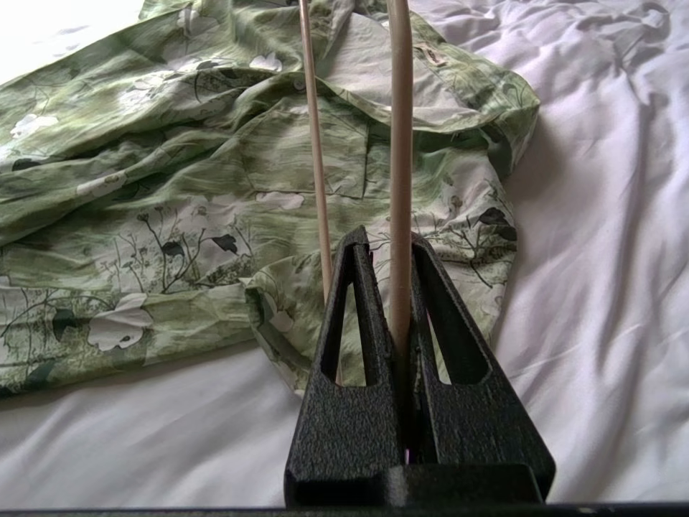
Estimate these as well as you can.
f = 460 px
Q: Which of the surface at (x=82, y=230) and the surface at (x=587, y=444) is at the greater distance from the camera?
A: The surface at (x=82, y=230) is further.
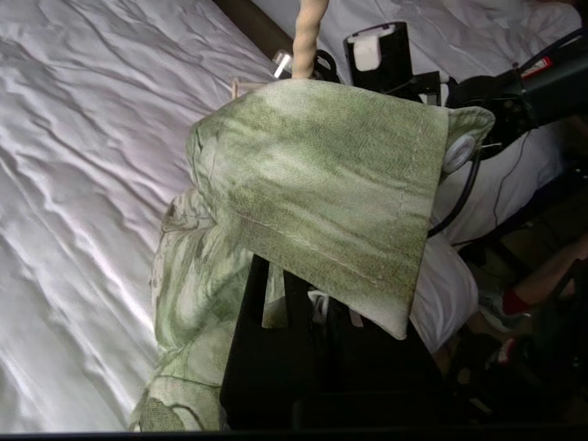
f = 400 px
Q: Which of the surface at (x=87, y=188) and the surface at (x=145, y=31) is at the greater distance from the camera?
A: The surface at (x=145, y=31) is further.
